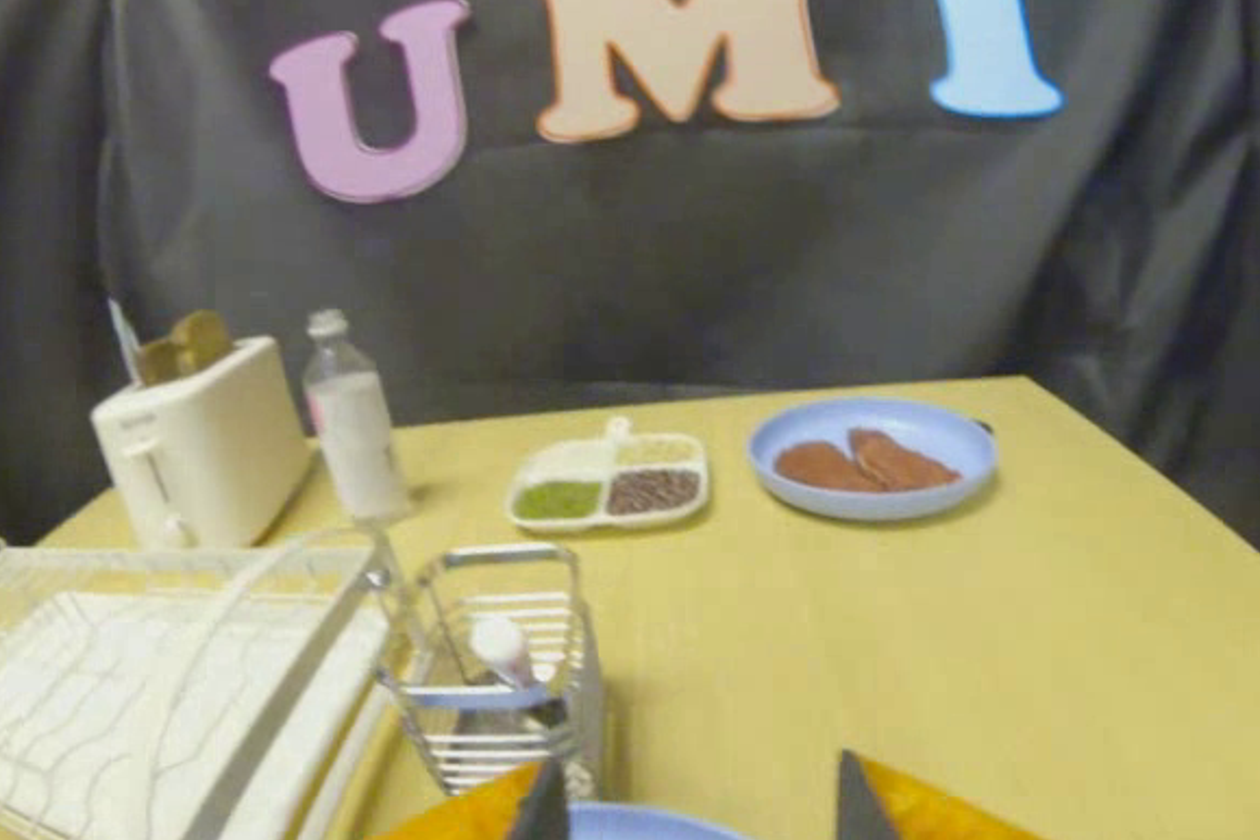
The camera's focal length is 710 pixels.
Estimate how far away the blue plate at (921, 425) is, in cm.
58.1
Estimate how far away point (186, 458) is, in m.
0.450
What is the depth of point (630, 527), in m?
0.518
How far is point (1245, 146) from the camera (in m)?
0.622
